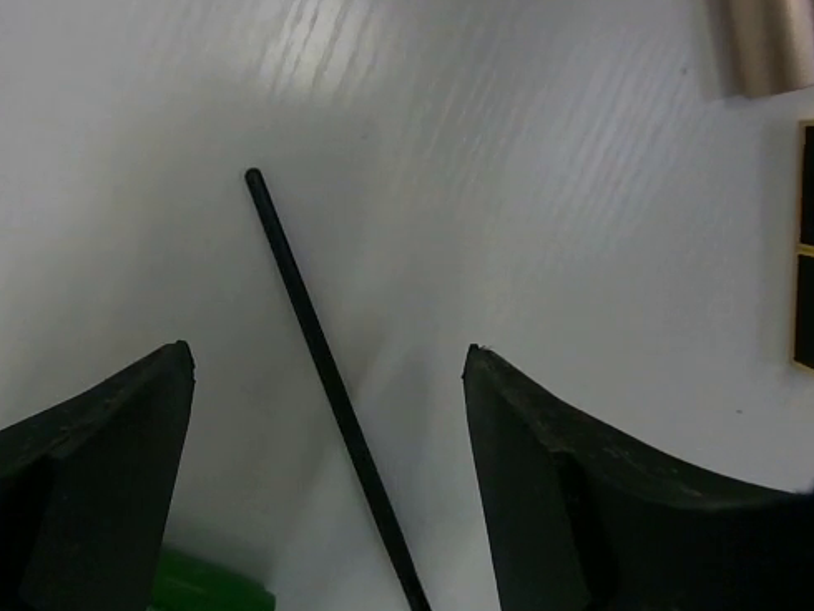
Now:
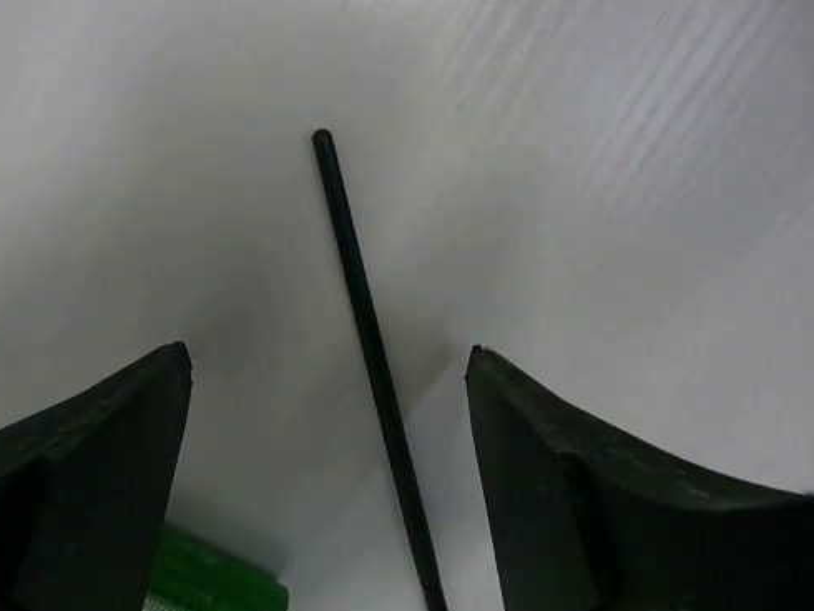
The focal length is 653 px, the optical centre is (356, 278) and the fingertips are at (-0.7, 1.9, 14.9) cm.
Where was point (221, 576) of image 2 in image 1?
[212, 586]
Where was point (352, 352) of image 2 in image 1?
[306, 366]
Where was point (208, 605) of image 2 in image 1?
out of view
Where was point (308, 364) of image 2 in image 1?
[270, 381]
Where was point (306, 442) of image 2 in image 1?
[278, 456]
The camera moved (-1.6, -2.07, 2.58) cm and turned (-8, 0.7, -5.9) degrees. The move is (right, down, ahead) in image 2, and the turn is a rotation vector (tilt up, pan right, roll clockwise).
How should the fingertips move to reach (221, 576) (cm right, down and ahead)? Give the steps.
Match in image 1: (212, 586)
Lens distortion: small
With the camera's turn undone = (212, 586) rotated by (8, -0.7, 5.9) degrees = (186, 466)
Disparity in y = 466 - 576 = -110 px
Pixels from centre = 466 - 278 = 188 px
Depth = (focal length * move down - pixels from centre * move ahead) / disparity = (653 * (-2.07) - 188 * 2.58) / (-110) = (-1351.71 - 485.04) / (-110) = -1836.75 / (-110) = 16.7 cm
Right of the camera = (x - centre x) * depth / focal length = (221 - 356) * 16.7 / 653 = -3.5 cm
Down from the camera = (y - centre y) * depth / focal length = (576 - 278) * 16.7 / 653 = 7.6 cm
Offset = (right, down, depth) - fingertips = (-3.5, 7.6, 16.7) - (-0.7, 1.9, 14.9) = (-2.8, 5.7, 1.8) cm
Would closing now pinch that exact spot? no
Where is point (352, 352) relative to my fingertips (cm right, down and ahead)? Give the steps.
Match in image 1: (306, 366)
Lens distortion: small
With the camera's turn undone = (306, 366) rotated by (8, -0.7, 5.9) degrees = (294, 269)
Disparity in y = 269 - 352 = -83 px
Pixels from centre = 269 - 278 = -9 px
Depth = (focal length * move down - pixels from centre * move ahead) / disparity = (653 * (-2.07) - (-9) * 2.58) / (-83) = (-1351.71 - (-23.22)) / (-83) = -1328.49 / (-83) = 16.0 cm
Right of the camera = (x - centre x) * depth / focal length = (352 - 356) * 16.0 / 653 = -0.1 cm
Down from the camera = (y - centre y) * depth / focal length = (352 - 278) * 16.0 / 653 = 1.8 cm
Offset = (right, down, depth) - fingertips = (-0.1, 1.8, 16.0) - (-0.7, 1.9, 14.9) = (0.6, -0.1, 1.1) cm
Would closing now pinch that exact spot? maybe
